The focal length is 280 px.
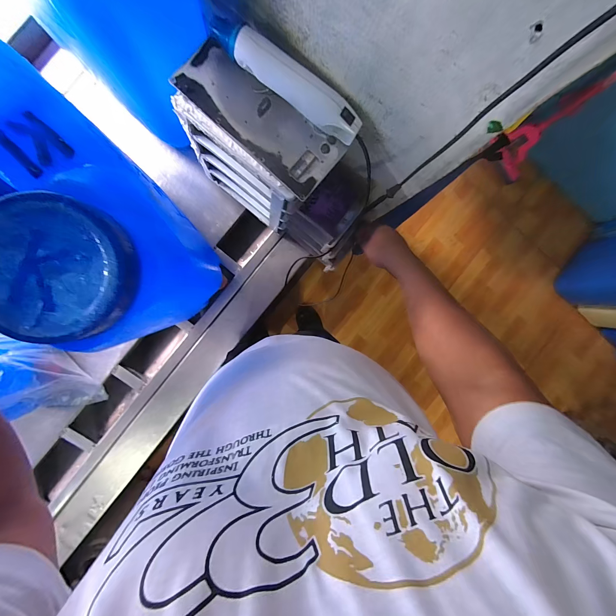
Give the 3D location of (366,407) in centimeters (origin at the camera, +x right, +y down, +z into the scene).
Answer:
(5.8, 9.9, 27.9)

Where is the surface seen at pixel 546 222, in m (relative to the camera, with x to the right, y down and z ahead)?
(1.231, -0.442, 1.452)

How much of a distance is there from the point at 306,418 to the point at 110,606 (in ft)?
0.532

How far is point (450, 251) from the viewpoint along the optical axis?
139.3 cm

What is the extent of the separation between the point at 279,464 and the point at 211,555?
7.5cm

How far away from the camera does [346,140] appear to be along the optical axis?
40.8 cm

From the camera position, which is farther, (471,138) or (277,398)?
(471,138)

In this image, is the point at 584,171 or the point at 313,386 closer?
the point at 313,386

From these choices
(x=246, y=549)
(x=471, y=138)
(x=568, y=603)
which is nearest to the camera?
(x=568, y=603)

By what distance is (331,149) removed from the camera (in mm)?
418

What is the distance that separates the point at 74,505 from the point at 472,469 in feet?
2.844

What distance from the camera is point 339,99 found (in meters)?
0.378

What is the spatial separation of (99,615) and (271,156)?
463 mm

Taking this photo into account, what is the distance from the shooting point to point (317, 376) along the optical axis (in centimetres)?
30.2

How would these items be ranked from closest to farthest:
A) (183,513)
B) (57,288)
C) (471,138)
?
(183,513) → (57,288) → (471,138)

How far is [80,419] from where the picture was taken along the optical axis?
2.160 feet

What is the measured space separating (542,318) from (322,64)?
174.9cm

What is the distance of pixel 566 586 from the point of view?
12.3 centimetres

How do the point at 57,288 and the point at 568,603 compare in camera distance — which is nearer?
the point at 568,603

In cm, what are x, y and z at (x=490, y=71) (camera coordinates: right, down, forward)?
(16.5, -21.4, 25.4)

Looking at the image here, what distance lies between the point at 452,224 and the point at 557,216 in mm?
547

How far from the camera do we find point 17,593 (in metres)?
0.180

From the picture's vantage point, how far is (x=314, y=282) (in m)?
1.324
